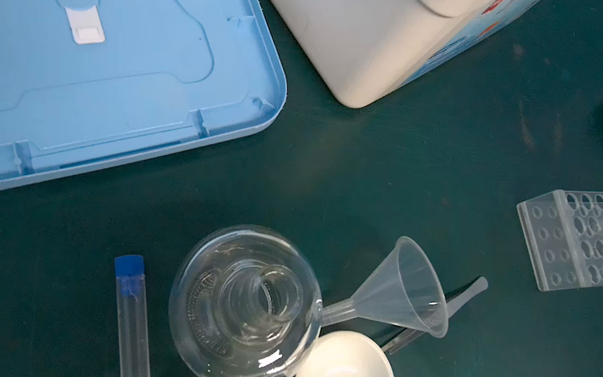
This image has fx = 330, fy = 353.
Query: What is the depth value of pixel <571, 375>?
Result: Around 27.8 centimetres
Query: What's farther from the viewpoint: pixel <125, 257> or pixel <247, 18>?
Result: Pixel <247, 18>
Query: If I'm looking through this camera, how far away is pixel <276, 78>?
Result: Around 24.8 centimetres
Query: depth of pixel <155, 245>
Result: Around 19.2 centimetres
Query: how far is it pixel <557, 121> to pixel <571, 375>
Result: Around 23.0 centimetres
Query: What's the as-the-crow-flies distance from pixel <485, 14> to pixel <155, 245>?
Result: Around 25.0 centimetres
Query: Is pixel <557, 121> further away from the camera than pixel <485, 14>? (yes/no)
Result: Yes
